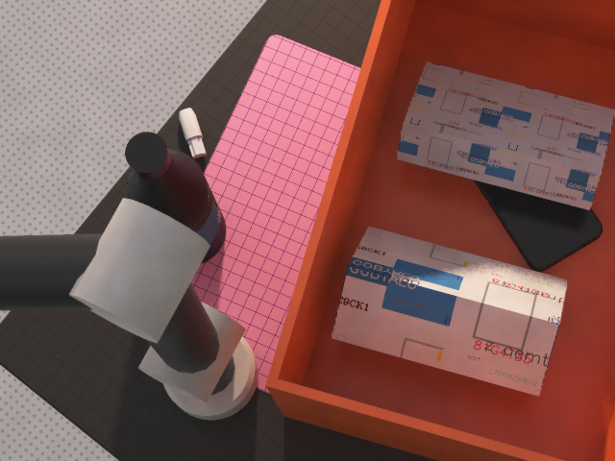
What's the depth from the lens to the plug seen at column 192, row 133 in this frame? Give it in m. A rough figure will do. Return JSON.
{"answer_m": 1.4}

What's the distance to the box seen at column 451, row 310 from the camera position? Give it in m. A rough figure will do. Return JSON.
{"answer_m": 1.2}

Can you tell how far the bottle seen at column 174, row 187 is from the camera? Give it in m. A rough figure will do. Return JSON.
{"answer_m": 1.2}

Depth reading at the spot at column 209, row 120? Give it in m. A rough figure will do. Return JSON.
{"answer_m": 1.4}

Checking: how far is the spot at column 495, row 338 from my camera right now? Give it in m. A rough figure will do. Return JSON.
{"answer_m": 1.2}

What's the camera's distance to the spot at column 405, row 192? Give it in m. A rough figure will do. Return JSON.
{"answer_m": 1.4}

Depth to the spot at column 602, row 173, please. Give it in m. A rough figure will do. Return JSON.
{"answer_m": 1.3}

